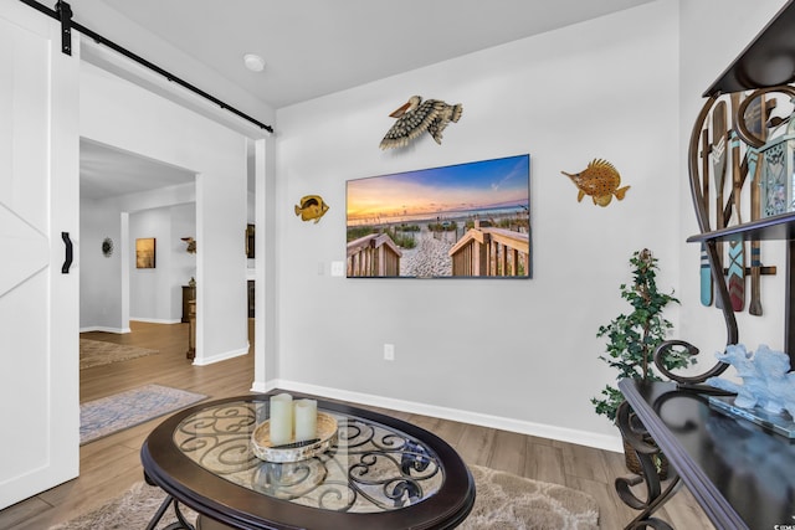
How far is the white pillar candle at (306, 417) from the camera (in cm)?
128.5
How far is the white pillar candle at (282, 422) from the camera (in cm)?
126.8
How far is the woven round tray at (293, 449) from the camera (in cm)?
124.1
